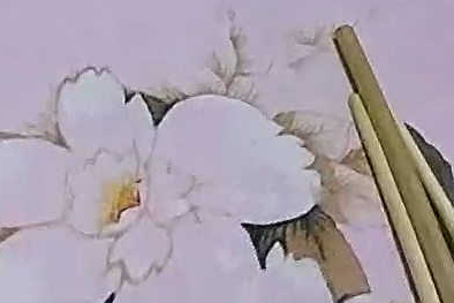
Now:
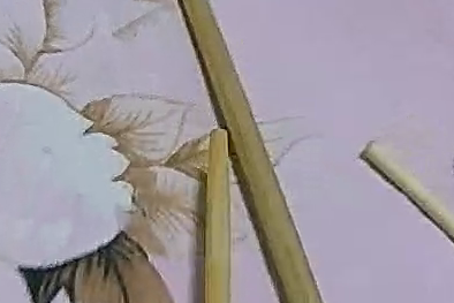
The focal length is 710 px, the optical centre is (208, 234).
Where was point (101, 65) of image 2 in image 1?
[282, 87]
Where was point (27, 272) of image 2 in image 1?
[249, 227]
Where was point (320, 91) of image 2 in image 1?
[449, 117]
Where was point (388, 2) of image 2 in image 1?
out of view
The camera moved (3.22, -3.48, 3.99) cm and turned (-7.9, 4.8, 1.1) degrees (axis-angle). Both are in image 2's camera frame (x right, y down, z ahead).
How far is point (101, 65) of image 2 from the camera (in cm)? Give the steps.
In image 1: (282, 87)
Lens distortion: too large to triangulate
Estimated depth ≈ 18.0 cm
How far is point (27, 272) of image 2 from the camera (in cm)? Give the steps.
In image 1: (249, 227)
Lens distortion: small
Corrected for the turn = (249, 227) rotated by (7.9, -4.8, -1.1) degrees = (188, 128)
Disparity in x = 188 − 27 = 161 px
Pixels from centre = 188 − 208 = -20 px
Depth = (focal length × move right − pixels from centre × move ahead) / disparity = (710 × 3.22 − (-20) × 3.99) / 161 = (2286.2 − (-79.8)) / 161 = 2366 / 161 = 14.7 cm
